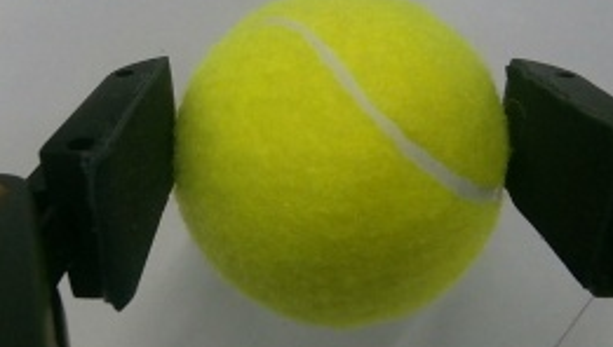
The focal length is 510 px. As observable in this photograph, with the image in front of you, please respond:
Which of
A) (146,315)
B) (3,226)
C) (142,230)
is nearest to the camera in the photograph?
(3,226)

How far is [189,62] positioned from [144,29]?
0.064 feet

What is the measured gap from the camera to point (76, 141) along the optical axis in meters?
0.076

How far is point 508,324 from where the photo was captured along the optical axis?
0.527 feet

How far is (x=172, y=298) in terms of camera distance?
0.158m

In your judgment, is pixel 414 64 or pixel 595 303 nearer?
pixel 414 64

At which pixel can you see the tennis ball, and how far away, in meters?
[341,158], 0.073 meters

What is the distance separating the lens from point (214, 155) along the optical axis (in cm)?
8.3

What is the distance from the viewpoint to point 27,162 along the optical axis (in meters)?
0.163

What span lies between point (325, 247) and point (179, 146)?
0.039 m

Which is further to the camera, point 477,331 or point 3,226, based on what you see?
point 477,331

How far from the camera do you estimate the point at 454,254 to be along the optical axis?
0.269 feet

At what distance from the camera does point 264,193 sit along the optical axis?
0.252 ft

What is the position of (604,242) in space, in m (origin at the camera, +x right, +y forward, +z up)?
(0.046, 0.080, -0.011)

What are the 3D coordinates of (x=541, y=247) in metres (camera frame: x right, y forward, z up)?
(0.075, 0.164, -0.023)

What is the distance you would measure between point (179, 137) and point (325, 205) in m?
0.038

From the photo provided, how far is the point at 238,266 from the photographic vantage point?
0.278ft

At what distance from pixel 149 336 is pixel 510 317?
11.1 cm
